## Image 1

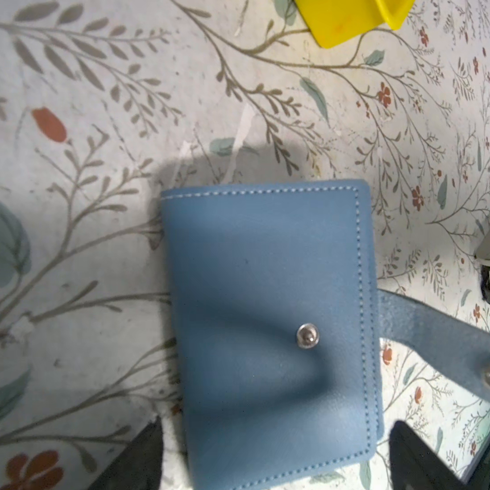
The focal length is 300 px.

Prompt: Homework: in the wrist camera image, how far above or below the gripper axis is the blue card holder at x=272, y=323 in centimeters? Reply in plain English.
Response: In the wrist view, the vertical jog that puts the tool tip in line with the blue card holder at x=272, y=323 is 2.8 cm up.

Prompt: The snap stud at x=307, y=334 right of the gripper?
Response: yes

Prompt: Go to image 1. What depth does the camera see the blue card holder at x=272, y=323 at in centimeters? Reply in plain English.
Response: The depth of the blue card holder at x=272, y=323 is 9.8 cm.

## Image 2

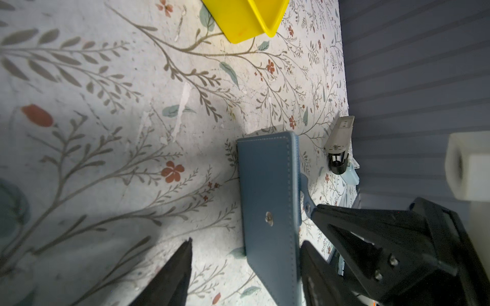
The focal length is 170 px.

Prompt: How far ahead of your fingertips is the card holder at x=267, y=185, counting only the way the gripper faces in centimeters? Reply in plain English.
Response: The along-axis distance from the fingertips to the card holder at x=267, y=185 works out to 3.1 cm.

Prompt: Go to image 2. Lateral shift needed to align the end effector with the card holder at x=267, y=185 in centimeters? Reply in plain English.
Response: The lateral shift required before the jaws line up with the card holder at x=267, y=185 is 1.6 cm right.

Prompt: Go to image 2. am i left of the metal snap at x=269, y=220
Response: yes

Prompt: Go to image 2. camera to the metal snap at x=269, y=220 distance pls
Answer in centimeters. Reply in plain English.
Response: In camera coordinates, the metal snap at x=269, y=220 has a depth of 11.6 cm.

